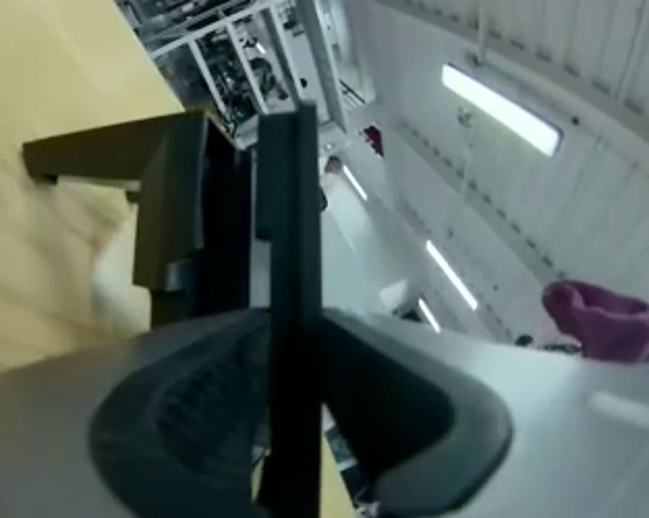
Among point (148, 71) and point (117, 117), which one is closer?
point (117, 117)

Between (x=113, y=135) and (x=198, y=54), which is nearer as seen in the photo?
(x=113, y=135)

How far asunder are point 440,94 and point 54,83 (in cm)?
354.1

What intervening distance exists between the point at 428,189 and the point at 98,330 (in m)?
4.653

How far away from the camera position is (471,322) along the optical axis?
485.3 centimetres

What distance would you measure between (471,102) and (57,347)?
2.907 meters

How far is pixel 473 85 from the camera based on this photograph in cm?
199.4

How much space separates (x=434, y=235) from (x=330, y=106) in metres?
2.601

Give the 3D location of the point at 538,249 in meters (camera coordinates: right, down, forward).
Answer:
(2.131, 0.017, 2.943)

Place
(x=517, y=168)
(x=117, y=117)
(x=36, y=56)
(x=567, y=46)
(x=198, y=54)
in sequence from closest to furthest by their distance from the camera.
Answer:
(x=36, y=56), (x=117, y=117), (x=567, y=46), (x=198, y=54), (x=517, y=168)

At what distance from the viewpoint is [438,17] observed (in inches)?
84.74

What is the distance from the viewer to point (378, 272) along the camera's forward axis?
15.730ft

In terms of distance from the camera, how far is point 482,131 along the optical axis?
2.718 metres

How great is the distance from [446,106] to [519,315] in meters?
2.727

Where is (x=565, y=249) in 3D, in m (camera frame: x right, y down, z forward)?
(2.146, 0.043, 2.556)

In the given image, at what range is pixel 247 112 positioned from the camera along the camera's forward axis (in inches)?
109.45

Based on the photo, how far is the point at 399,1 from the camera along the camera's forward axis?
244.4 cm

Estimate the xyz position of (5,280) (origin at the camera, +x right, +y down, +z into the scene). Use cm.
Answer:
(-11.6, 1.8, 8.6)

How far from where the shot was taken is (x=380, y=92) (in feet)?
11.888

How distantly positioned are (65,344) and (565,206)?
9.990 ft

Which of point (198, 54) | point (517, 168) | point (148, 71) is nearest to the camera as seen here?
point (148, 71)

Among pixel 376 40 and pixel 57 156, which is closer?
pixel 57 156

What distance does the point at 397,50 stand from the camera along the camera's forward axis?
3118mm
